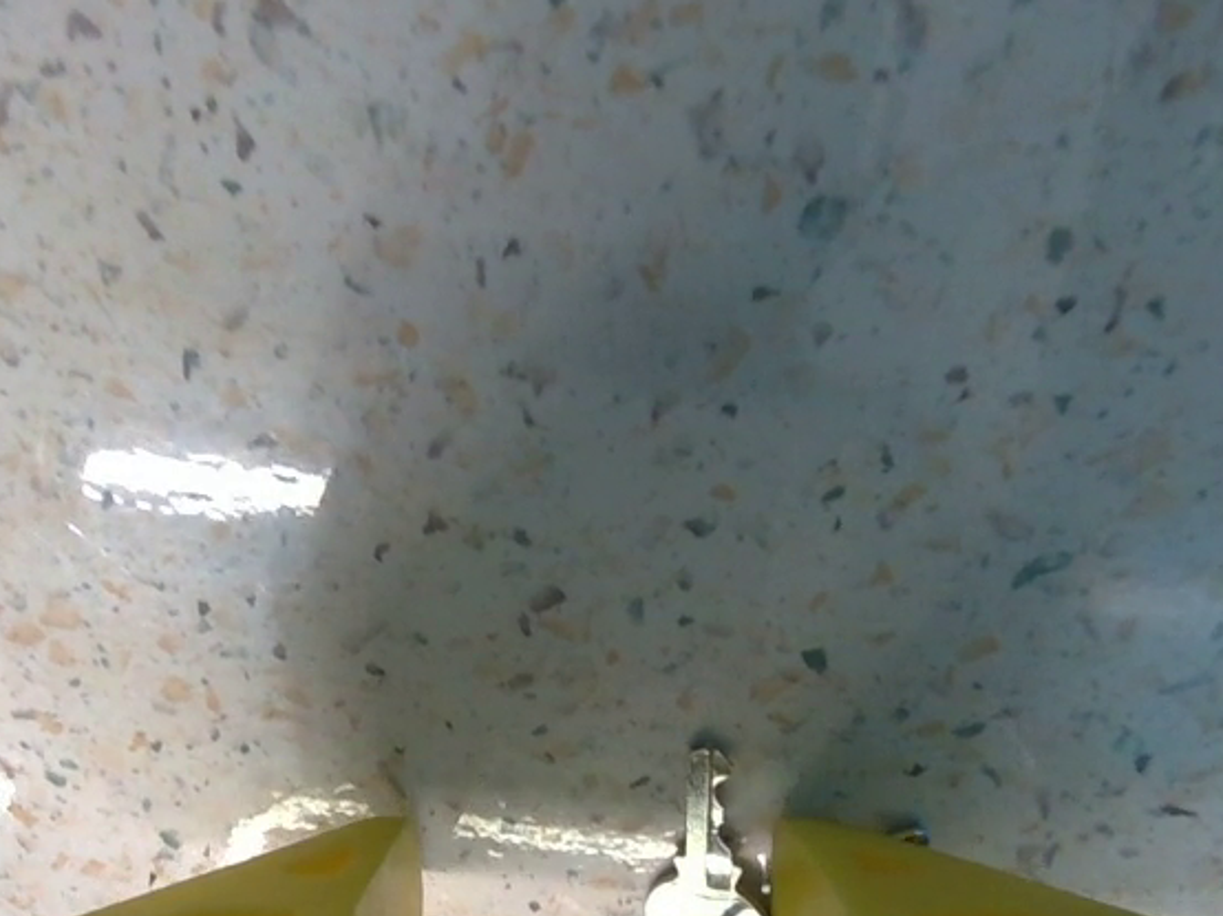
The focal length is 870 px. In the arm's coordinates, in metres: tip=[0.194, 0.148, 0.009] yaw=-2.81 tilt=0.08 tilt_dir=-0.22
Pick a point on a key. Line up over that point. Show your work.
Key: pixel (698, 903)
Going straight down, the gripper lands at: (595, 843)
Error right in the image ≈ 0.011 m
Error up in the image ≈ -0.008 m
Image right, in the arm's axes = (cos(yaw), sin(yaw)) = (cos(-2.81), sin(-2.81)) = (-0.946, -0.326)
Image up, in the arm's axes = (-sin(yaw), cos(yaw)) = (0.326, -0.946)
Move = error right × image right + error up × image up = 0.011 × (-0.946, -0.326) + (-0.008) × (0.326, -0.946) = (-0.013, 0.004) m
Goal = tip + move = (0.194, 0.148) + (-0.013, 0.004) = (0.181, 0.152) m
Distance to move = √((-0.013)² + 0.004²) = 0.014 m
Lined up to begin with (within 0.02 m)? 0.014 < 0.02, so yes
